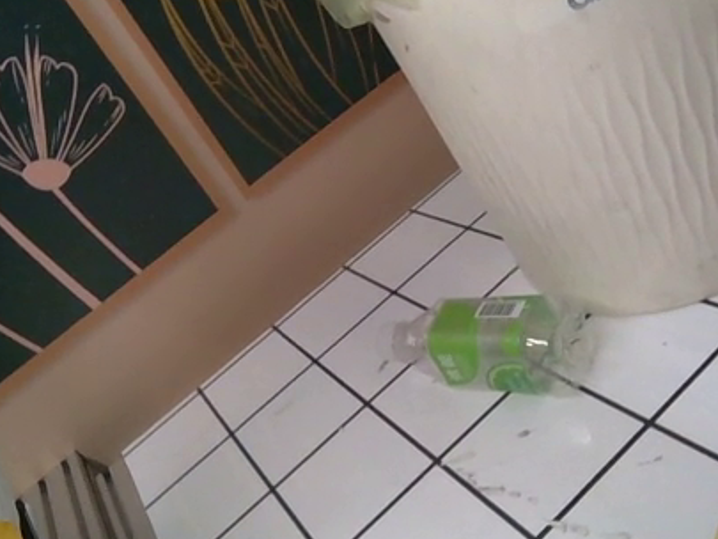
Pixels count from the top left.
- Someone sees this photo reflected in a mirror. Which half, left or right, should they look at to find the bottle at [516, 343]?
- left
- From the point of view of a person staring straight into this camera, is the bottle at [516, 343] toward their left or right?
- left
